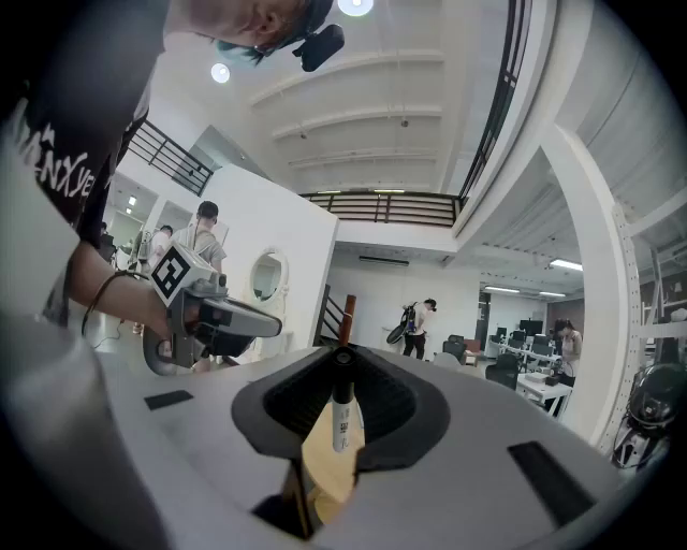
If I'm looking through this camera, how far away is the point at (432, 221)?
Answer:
The camera sees the point at (432, 221) at a depth of 120.0 in.
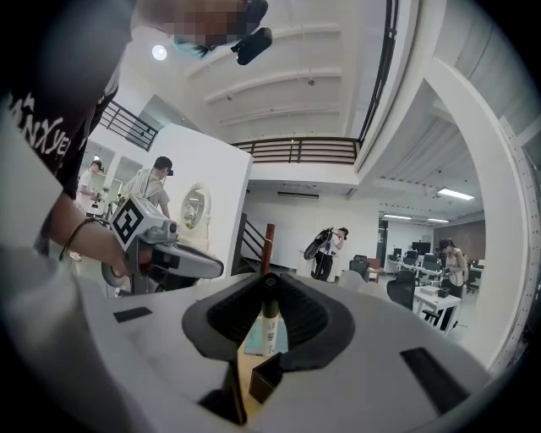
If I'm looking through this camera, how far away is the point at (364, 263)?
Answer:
The camera sees the point at (364, 263) at a depth of 101.6 in.
